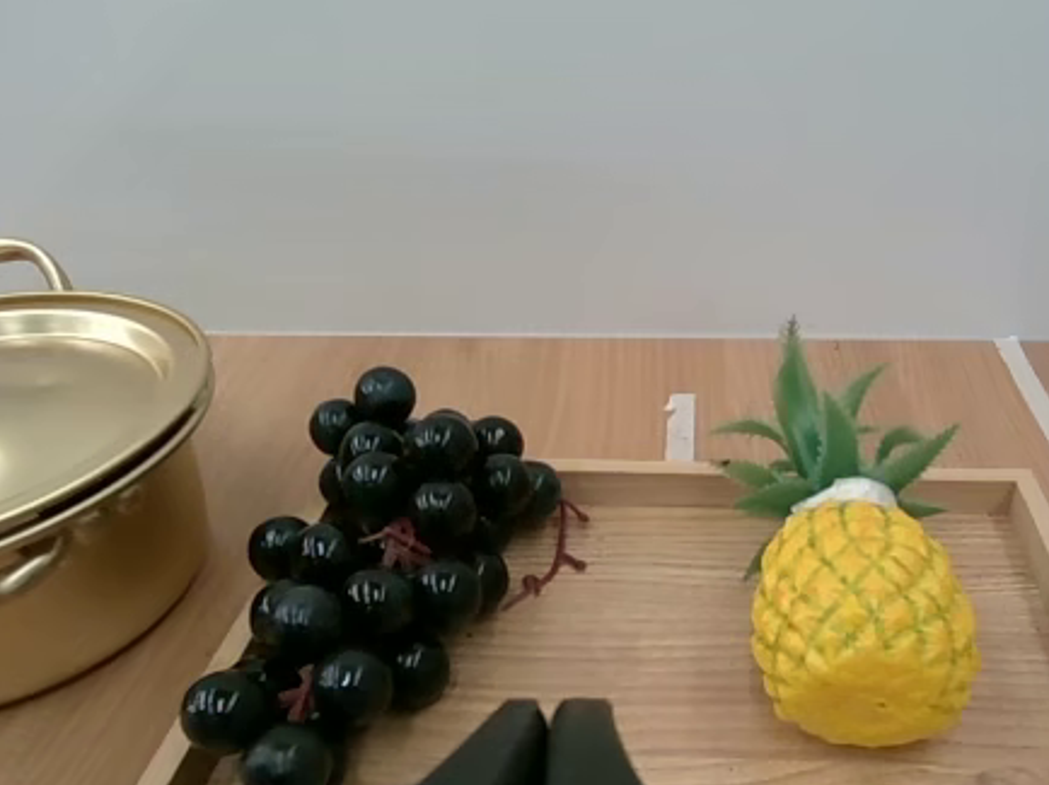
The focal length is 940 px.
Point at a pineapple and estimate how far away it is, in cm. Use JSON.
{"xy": [864, 617], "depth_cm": 22.5}
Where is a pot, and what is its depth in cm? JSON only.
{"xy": [42, 508], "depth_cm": 24.5}
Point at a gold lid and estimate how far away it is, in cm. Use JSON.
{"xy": [85, 380], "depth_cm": 30.8}
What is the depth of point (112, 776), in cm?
26.4
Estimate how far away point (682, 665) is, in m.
0.285
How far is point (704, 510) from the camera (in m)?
0.346
